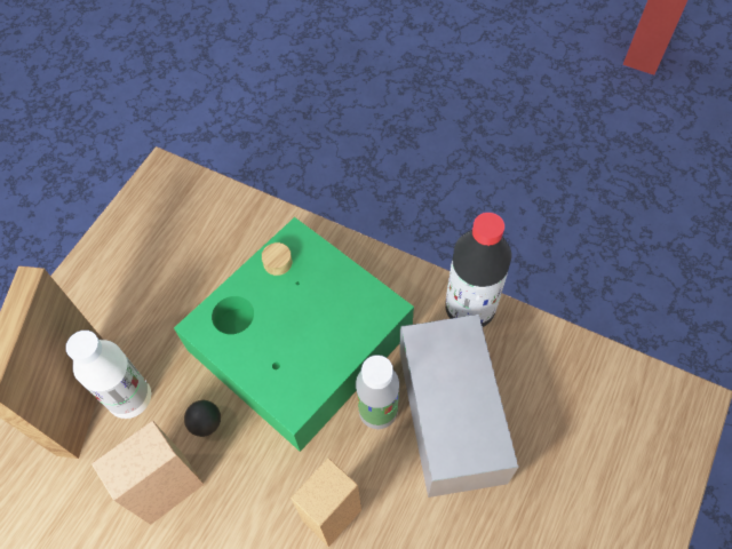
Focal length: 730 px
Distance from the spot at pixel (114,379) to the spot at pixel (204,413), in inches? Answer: About 4 inches
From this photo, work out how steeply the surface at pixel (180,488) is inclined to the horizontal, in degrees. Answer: About 90 deg
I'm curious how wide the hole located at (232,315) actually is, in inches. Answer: About 2 inches
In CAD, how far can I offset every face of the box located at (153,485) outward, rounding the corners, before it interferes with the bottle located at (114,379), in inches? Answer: About 3 inches
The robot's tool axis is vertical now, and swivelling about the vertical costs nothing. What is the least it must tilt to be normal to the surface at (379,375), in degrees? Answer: About 0 deg
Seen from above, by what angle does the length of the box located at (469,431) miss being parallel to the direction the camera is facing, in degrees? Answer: About 7 deg
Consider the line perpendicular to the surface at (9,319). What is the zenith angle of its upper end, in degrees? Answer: About 0 deg
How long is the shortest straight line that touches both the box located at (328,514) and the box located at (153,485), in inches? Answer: About 5 inches
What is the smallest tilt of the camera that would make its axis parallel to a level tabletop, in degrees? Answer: About 61 deg
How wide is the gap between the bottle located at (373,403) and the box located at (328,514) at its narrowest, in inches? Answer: About 3 inches
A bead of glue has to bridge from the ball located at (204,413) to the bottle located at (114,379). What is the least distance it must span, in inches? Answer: About 2 inches
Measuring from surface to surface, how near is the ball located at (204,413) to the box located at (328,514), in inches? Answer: About 5 inches
